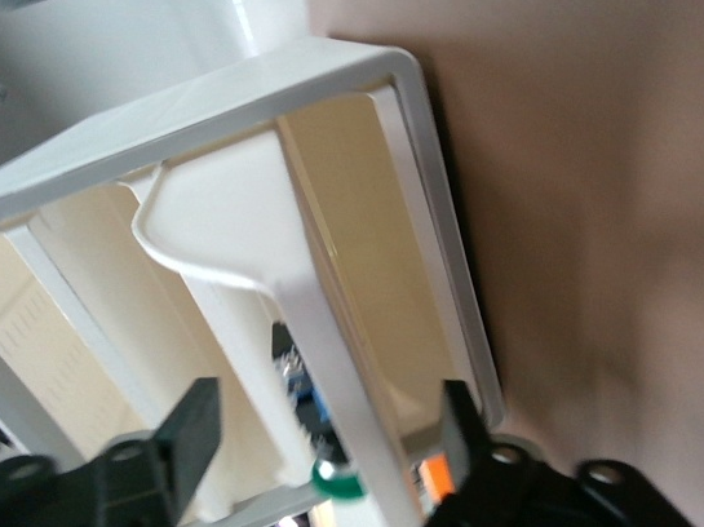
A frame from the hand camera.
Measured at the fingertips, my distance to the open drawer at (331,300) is 1.5 inches.
